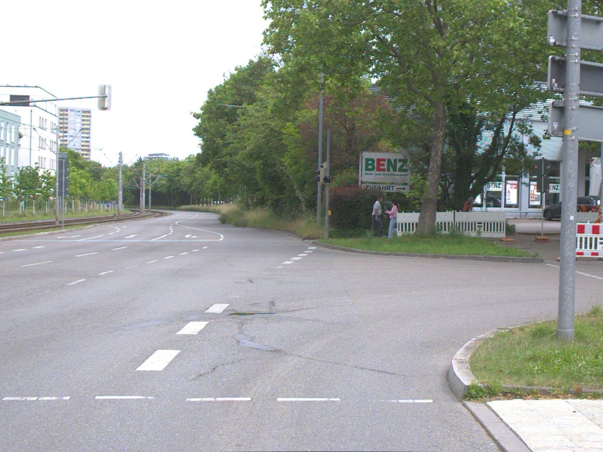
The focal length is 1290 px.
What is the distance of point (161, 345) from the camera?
13535 mm

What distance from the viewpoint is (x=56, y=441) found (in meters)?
8.36

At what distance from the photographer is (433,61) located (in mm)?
44145

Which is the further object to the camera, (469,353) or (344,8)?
(344,8)

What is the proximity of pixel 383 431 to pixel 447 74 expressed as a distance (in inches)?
1515

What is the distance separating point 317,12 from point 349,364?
28618 millimetres

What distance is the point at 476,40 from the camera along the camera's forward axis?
141ft

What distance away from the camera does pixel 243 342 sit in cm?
1416

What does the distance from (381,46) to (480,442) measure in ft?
127

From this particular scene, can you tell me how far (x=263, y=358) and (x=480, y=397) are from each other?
3304mm

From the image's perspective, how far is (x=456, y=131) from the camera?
45.6m

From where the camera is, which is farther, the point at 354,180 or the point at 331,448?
the point at 354,180

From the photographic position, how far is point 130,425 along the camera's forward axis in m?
9.03

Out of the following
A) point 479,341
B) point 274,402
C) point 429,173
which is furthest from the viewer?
point 429,173

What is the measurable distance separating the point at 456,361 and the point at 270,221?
64.4m

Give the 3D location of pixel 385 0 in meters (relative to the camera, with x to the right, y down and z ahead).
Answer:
(2.95, -7.86, 45.30)

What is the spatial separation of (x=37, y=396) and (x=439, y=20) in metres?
32.7

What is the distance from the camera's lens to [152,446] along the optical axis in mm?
8270

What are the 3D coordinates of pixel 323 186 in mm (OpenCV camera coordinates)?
(970, -1764, 58103)

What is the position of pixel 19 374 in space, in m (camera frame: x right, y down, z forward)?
(-2.48, 1.30, 11.37)

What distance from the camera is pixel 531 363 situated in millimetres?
11338

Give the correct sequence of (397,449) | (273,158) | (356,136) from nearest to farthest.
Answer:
(397,449), (356,136), (273,158)

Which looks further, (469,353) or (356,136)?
(356,136)
